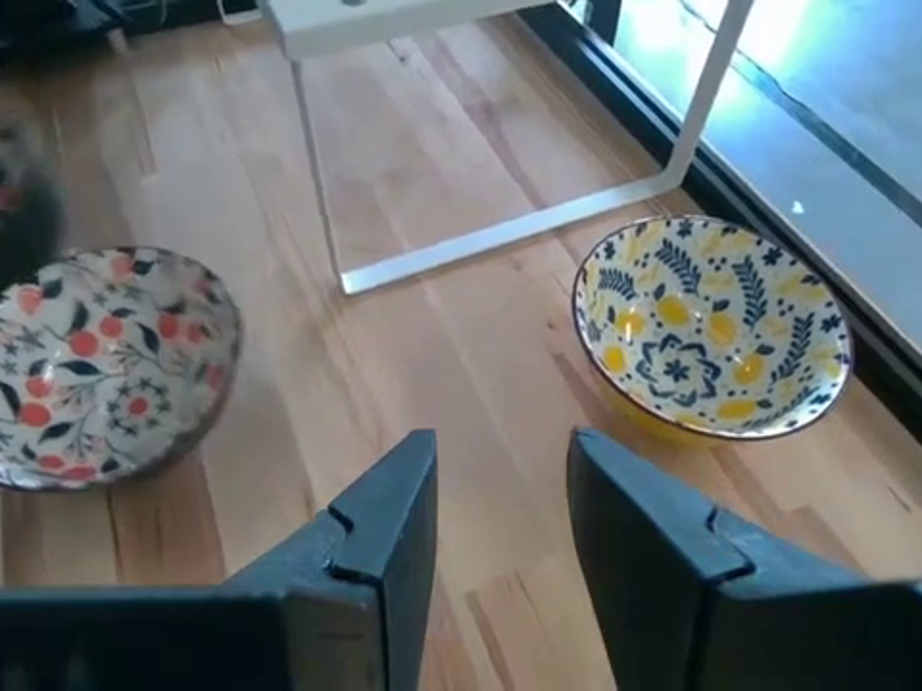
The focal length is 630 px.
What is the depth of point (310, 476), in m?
0.29
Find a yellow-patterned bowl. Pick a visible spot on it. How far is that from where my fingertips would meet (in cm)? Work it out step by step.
Where the fingertips would meet: at (510, 452), depth ≈ 10.9 cm
Yellow-patterned bowl: at (711, 346), depth ≈ 31.5 cm
Forward = object depth − fingertip depth = 31.5 − 10.9 = 20.6 cm
Right of the fingertips ≈ 12.2 cm
Down from the fingertips ≈ -1.9 cm
Total distance = √(forward² + right² + down²) = √(20.6² + 12.2² + (-1.9)²) = 24.0 cm
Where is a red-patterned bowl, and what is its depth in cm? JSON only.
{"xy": [83, 365], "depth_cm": 30.2}
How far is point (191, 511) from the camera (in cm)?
27.8
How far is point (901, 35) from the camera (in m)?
2.03
